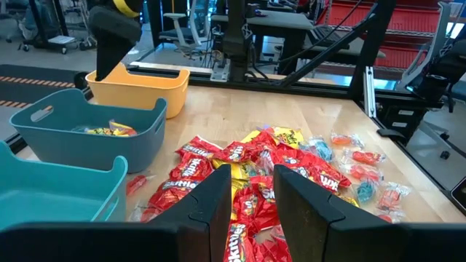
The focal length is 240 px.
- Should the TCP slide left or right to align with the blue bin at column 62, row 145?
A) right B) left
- B
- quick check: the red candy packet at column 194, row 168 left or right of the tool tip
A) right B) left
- B
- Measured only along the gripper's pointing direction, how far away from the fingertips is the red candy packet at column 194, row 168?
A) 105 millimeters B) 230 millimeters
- B
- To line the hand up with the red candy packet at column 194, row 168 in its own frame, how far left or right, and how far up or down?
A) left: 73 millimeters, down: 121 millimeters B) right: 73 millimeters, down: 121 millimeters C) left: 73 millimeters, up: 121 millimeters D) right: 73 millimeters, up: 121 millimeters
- A
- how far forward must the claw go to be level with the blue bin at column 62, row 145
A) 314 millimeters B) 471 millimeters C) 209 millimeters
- C
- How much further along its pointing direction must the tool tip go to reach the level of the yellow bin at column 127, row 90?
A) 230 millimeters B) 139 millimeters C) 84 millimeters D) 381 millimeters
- D
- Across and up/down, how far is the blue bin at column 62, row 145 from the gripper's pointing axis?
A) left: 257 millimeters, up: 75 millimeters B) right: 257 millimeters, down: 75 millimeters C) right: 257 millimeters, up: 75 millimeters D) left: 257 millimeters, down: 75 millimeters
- D
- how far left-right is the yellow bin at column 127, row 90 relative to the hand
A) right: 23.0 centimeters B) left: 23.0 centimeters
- B
